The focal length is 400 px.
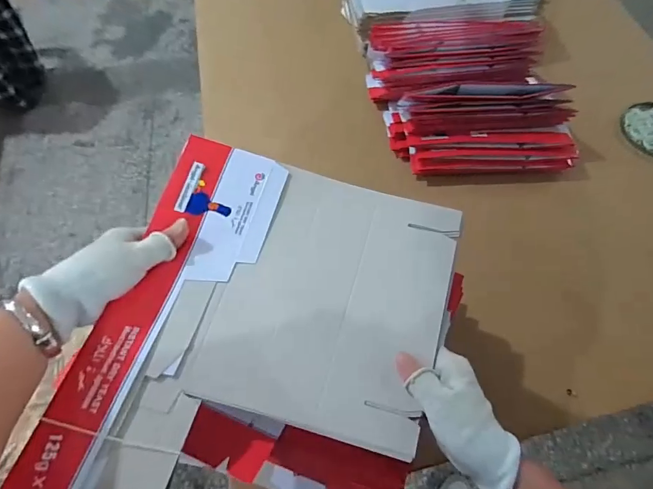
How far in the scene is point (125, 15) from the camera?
7.572 feet

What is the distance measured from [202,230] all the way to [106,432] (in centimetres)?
18.1

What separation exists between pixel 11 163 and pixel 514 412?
229.2cm

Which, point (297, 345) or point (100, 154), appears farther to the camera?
point (100, 154)

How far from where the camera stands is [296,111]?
1190 millimetres

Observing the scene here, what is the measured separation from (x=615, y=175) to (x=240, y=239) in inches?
39.54

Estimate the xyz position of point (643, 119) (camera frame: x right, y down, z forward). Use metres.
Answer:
(0.770, -0.304, 0.874)

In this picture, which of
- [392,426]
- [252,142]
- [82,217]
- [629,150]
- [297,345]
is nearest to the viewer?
[392,426]

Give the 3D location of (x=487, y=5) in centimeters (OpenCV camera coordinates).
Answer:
(38.4, -56.5, 89.4)

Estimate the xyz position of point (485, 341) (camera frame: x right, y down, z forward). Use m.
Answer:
(0.283, 0.171, 0.671)

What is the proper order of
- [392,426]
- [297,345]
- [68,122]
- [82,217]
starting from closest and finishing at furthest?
[392,426] < [297,345] < [82,217] < [68,122]

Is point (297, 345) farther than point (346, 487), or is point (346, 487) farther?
point (346, 487)

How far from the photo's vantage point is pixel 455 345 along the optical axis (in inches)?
27.70

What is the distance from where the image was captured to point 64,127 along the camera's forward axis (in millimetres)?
2198

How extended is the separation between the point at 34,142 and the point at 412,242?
2285 mm

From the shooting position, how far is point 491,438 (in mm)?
298

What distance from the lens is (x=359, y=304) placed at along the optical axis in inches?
14.69

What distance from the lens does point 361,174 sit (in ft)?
3.74

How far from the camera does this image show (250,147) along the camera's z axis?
1.22 metres

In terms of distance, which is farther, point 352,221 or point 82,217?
point 82,217

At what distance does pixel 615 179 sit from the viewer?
950 mm

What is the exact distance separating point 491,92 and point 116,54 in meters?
2.29

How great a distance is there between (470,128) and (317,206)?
55.3 cm
